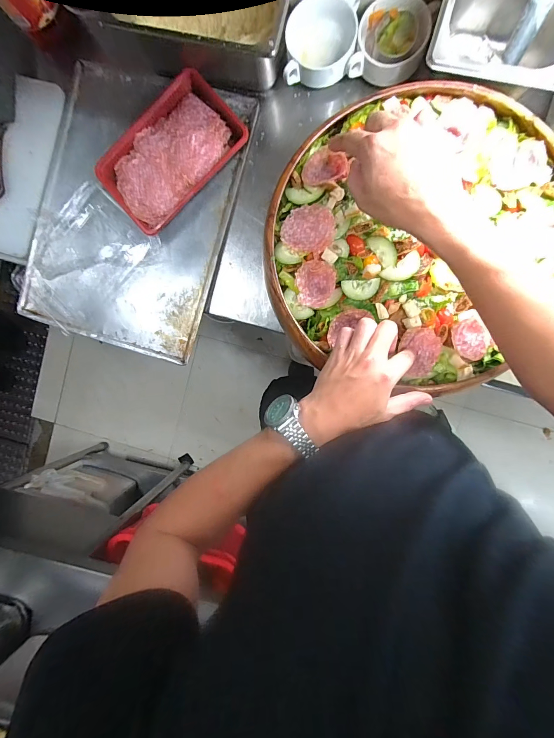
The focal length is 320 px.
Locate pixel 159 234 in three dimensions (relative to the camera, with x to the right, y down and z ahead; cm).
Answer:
(-20.0, -23.0, 53.7)

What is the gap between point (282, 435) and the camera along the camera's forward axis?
1.123 feet

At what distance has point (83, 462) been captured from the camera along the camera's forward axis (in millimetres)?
1392

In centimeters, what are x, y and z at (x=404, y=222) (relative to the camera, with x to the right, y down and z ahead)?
(12.1, -13.9, 29.9)

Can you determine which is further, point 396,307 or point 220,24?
point 220,24

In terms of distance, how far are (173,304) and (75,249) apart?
0.659ft

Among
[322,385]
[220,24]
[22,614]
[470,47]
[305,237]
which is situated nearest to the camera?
[322,385]

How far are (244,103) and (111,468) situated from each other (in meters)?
1.489

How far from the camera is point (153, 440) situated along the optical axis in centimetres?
153.8

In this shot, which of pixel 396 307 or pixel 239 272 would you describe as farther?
pixel 239 272

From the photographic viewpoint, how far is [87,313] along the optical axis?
0.568m

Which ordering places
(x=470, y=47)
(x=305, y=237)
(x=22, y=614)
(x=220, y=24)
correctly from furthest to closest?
(x=22, y=614) > (x=220, y=24) > (x=470, y=47) > (x=305, y=237)

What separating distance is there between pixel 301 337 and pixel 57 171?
55.0 cm

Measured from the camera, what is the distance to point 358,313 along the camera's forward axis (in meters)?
0.397

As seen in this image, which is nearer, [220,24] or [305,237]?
[305,237]

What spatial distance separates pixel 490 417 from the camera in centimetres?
133.4

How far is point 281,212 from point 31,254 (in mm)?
477

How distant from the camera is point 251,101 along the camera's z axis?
1.695 feet

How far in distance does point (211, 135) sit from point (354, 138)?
0.307 meters

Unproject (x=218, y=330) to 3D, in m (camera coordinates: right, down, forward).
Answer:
(-0.273, -0.178, 1.474)

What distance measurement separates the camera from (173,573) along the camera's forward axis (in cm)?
29.4

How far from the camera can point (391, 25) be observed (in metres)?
0.459

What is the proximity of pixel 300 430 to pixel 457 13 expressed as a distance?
23.64 inches
